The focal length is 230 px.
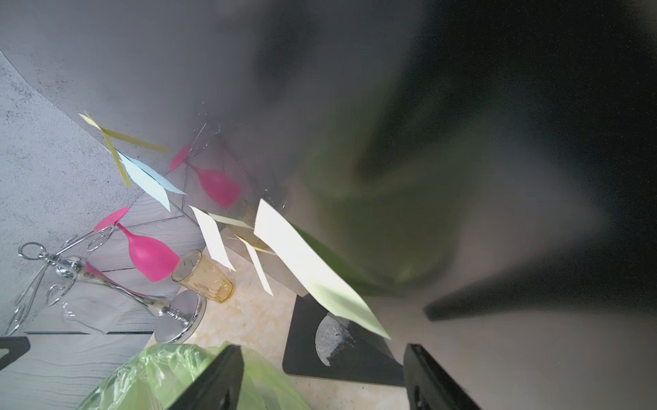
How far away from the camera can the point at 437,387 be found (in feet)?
0.22

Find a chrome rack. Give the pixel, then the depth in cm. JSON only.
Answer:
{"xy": [53, 262], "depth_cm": 41.6}

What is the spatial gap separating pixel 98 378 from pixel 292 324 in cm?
54.9

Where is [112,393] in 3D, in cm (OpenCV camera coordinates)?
(-21.3, 16.8, 22.9)

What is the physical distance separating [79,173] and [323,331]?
0.67m

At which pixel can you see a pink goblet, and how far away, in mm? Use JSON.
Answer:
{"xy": [149, 252], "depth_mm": 534}

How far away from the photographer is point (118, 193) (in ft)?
2.03

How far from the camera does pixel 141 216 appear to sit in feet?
2.18

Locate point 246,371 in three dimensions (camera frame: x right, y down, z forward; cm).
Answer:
(-7.9, 14.9, 23.2)

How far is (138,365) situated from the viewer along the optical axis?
23.4 centimetres

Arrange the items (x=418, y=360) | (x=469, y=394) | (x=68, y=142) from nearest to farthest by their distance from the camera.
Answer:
(x=418, y=360)
(x=469, y=394)
(x=68, y=142)

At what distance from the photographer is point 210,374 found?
0.07 meters

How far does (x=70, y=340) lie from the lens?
1.769 ft

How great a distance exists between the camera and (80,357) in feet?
1.81

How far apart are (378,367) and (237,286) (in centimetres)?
39.9

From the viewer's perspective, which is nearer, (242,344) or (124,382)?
(124,382)

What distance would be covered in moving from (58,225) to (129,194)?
0.15 meters

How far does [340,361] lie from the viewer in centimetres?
39.0

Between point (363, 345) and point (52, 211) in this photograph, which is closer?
point (363, 345)
